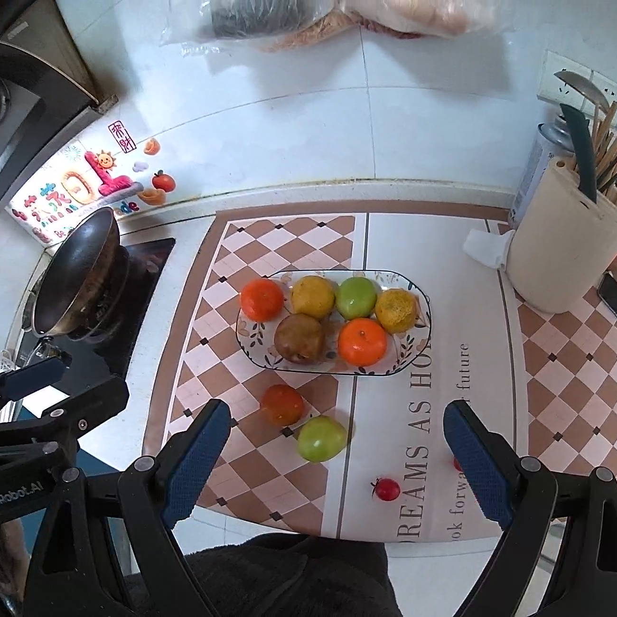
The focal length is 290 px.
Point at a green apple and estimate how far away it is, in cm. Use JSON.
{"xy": [355, 297], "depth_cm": 37.6}
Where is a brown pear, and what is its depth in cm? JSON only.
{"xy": [299, 338], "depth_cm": 34.8}
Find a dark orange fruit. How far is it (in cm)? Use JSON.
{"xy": [282, 404], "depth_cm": 33.5}
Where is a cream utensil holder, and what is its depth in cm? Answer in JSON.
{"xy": [565, 256], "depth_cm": 28.4}
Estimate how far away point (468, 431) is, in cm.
8.8
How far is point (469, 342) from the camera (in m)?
0.38
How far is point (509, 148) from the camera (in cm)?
36.7
